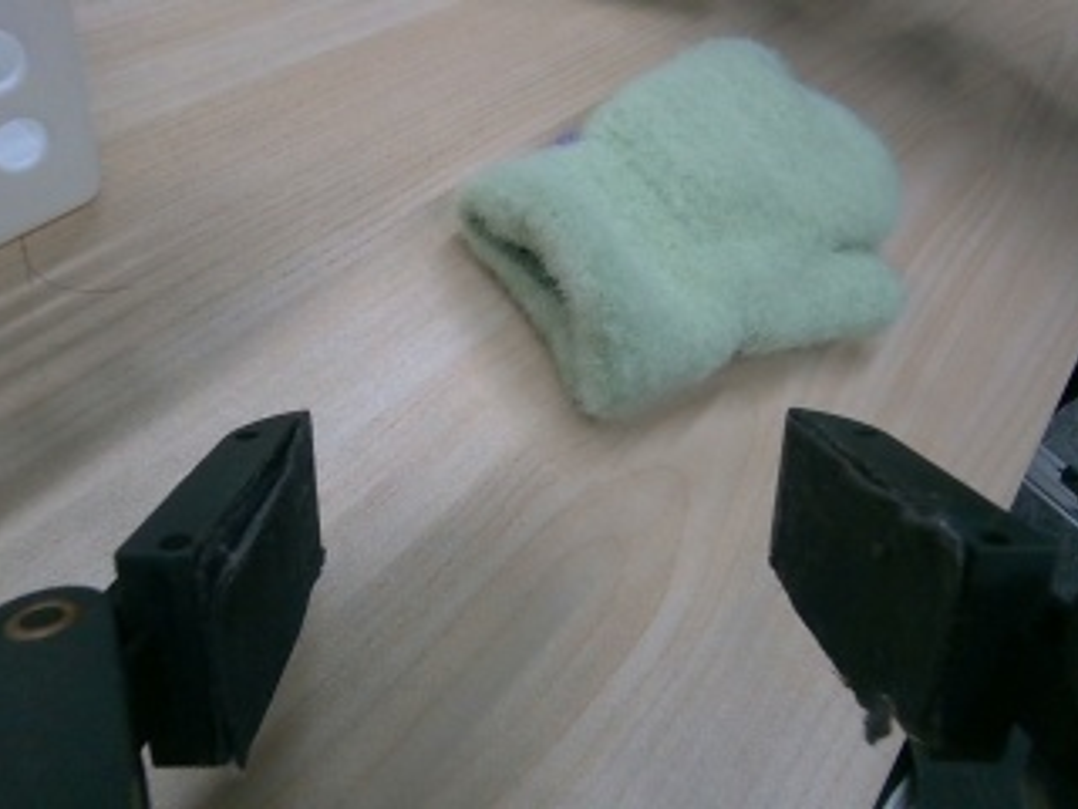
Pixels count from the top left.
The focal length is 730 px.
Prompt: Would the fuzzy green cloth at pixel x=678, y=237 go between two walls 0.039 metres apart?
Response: No.

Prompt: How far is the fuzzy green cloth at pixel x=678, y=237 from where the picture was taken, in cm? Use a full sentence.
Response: The fuzzy green cloth at pixel x=678, y=237 has a depth from the camera of 15.1 centimetres.

